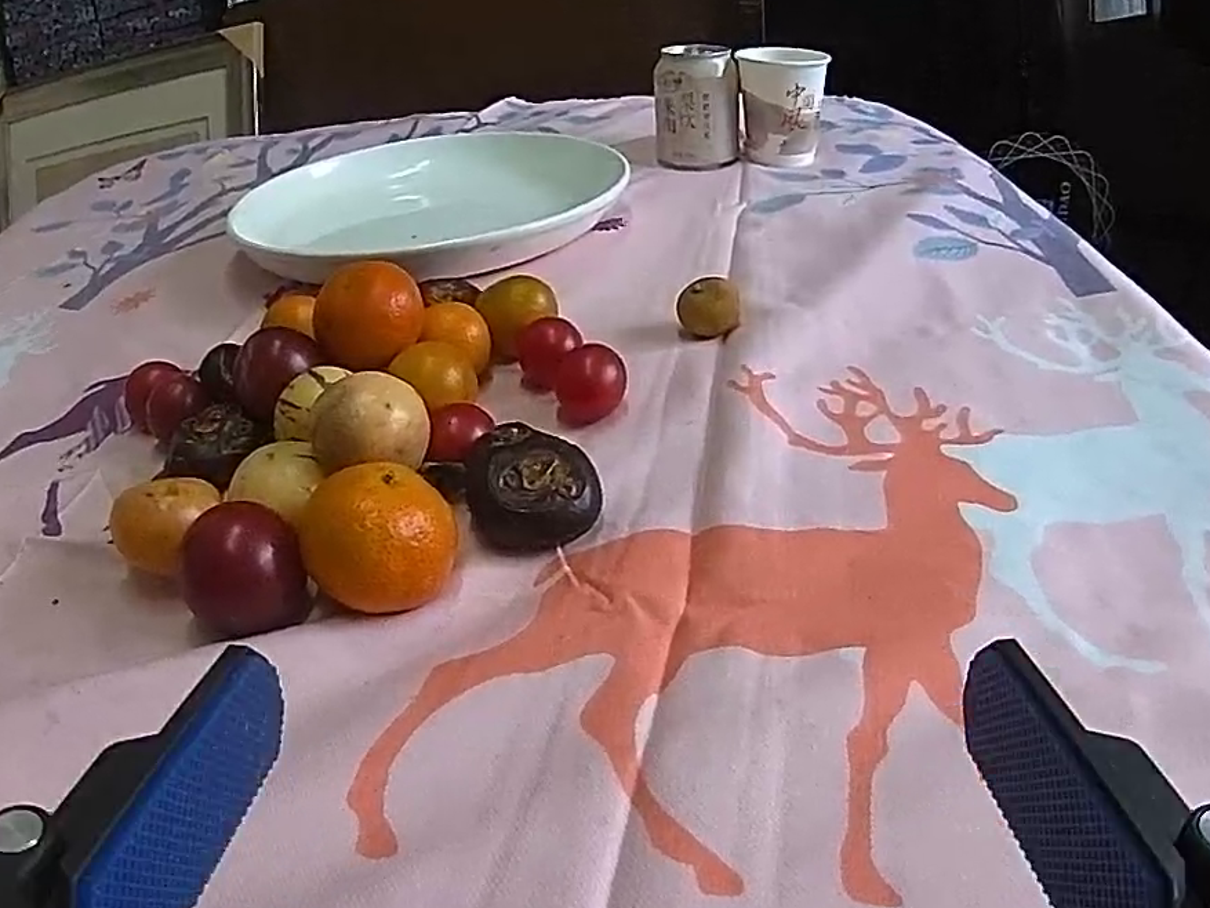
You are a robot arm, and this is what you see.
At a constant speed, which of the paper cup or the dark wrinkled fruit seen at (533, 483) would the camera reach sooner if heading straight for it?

the dark wrinkled fruit

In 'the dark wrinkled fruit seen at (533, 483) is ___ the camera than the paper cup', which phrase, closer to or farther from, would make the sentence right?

closer to

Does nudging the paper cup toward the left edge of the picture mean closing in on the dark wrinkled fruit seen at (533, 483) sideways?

yes

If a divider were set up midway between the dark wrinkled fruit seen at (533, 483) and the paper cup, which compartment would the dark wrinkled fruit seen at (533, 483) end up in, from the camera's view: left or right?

left

